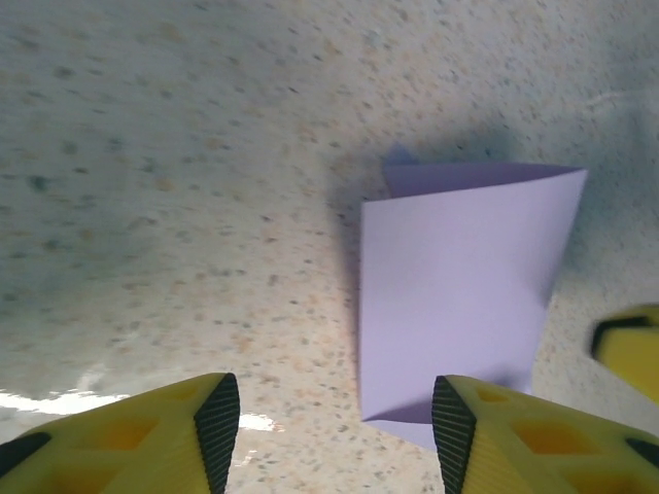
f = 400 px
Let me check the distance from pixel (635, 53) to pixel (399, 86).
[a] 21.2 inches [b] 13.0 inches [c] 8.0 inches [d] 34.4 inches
[c] 8.0 inches
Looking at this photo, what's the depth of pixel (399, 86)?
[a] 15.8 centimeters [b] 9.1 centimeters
[a] 15.8 centimeters
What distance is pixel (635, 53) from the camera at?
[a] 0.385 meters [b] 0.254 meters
[b] 0.254 meters
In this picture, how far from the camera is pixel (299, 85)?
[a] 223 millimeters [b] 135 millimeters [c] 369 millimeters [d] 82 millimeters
[b] 135 millimeters
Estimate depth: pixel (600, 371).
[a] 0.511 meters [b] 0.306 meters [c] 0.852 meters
[b] 0.306 meters
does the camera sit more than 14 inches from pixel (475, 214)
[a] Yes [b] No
[b] No
